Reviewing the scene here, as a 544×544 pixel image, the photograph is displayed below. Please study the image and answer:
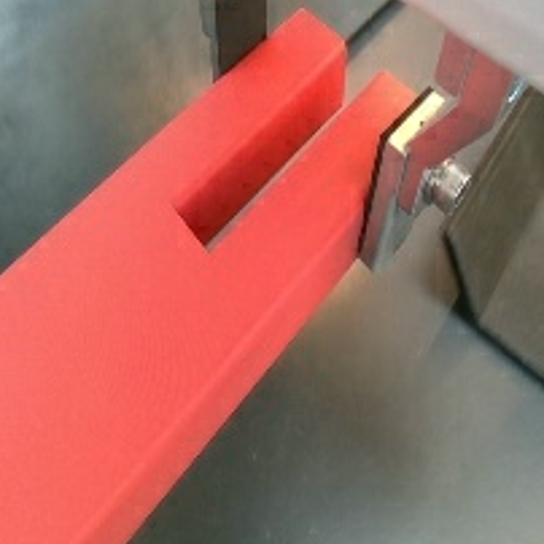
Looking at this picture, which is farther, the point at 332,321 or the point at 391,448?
the point at 332,321

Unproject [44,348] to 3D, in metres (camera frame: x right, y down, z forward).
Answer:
(-0.057, 0.014, 0.105)

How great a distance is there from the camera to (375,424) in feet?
0.609

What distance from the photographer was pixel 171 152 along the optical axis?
134 millimetres

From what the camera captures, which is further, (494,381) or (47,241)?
(494,381)

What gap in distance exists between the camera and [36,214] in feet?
0.642

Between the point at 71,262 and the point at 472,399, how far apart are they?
0.169 m

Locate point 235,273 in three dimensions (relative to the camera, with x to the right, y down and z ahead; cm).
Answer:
(-1.0, 0.0, 11.6)

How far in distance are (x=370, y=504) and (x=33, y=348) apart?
0.431 feet

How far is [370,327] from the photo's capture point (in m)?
0.207

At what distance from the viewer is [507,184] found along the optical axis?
0.211 metres

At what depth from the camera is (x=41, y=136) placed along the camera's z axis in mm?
197

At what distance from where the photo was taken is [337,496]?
173 mm

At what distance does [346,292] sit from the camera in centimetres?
21.6

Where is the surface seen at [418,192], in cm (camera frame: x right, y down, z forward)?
(3.9, -1.6, 11.2)

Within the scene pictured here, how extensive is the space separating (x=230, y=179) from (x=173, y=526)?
0.106m

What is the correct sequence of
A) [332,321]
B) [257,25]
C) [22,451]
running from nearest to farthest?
[22,451]
[257,25]
[332,321]

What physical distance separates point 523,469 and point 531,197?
0.368ft

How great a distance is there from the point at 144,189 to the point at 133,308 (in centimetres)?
3.1

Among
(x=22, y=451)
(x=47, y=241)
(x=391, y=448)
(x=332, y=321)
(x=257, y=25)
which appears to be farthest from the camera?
(x=332, y=321)

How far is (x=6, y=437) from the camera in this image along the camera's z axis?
96 millimetres

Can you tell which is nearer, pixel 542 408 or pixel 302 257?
pixel 302 257

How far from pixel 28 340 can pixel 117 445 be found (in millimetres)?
32
